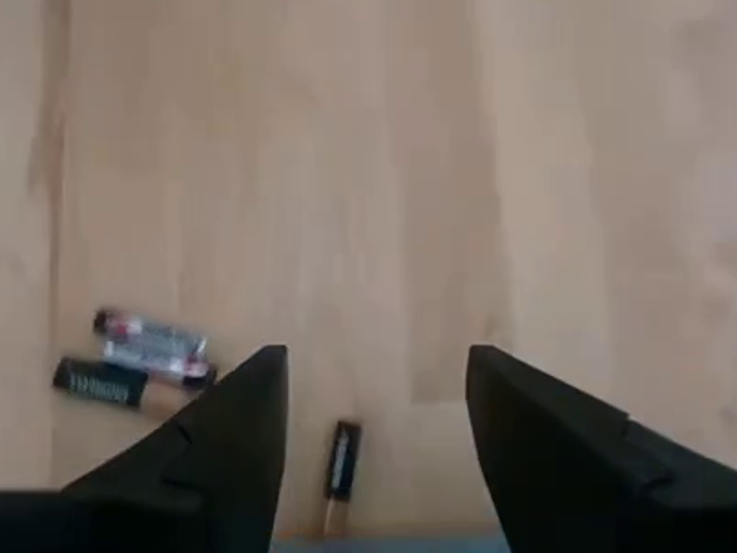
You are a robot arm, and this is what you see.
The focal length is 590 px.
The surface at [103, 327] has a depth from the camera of 218 mm.
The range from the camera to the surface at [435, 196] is 265 mm.
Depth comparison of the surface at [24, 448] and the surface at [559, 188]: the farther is the surface at [559, 188].
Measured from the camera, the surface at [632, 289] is 278 mm away.
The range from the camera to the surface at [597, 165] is 287 mm.
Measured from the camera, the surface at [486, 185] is 272 mm away.
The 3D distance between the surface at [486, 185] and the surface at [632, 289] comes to 82 mm.
